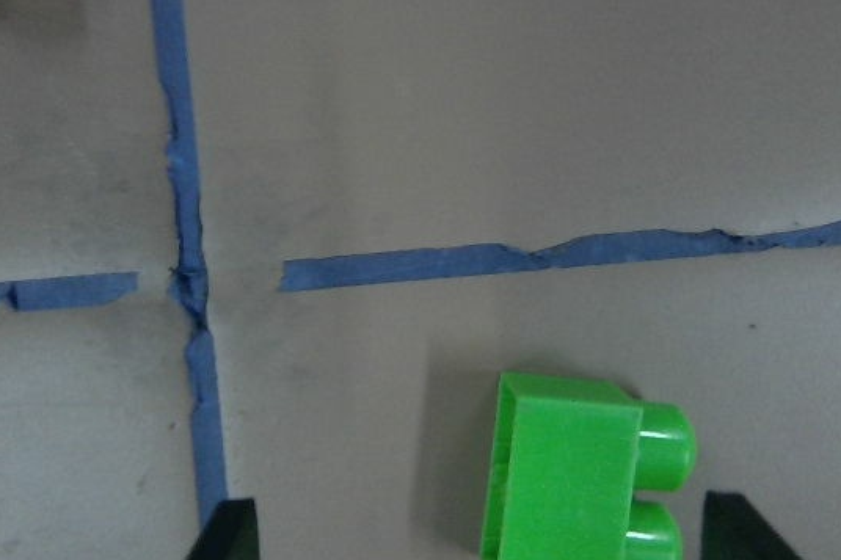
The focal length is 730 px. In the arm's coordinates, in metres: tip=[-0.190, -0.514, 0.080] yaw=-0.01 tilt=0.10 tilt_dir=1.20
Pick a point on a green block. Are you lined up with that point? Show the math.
Green block: at (570, 540)
Where the gripper would land: (451, 428)
Offset right in the picture ≈ 0.031 m
Offset up in the picture ≈ -0.026 m
Picture right, in the arm's axes = (cos(yaw), sin(yaw)) = (cos(-0.01), sin(-0.01)) = (1.000, -0.010)
Picture up, in the arm's axes = (-sin(yaw), cos(yaw)) = (0.010, 1.000)
Move = offset right · picture right + offset up · picture up = 0.031 · (1.000, -0.010) + (-0.026) · (0.010, 1.000) = (0.031, -0.026) m
New position = tip + move = (-0.190, -0.514) + (0.031, -0.026) = (-0.159, -0.540) m
Length of the move = √(0.031² + (-0.026)²) = 0.040 m
Lined up (within 0.02 m)? 0.040 ≥ 0.02, so no
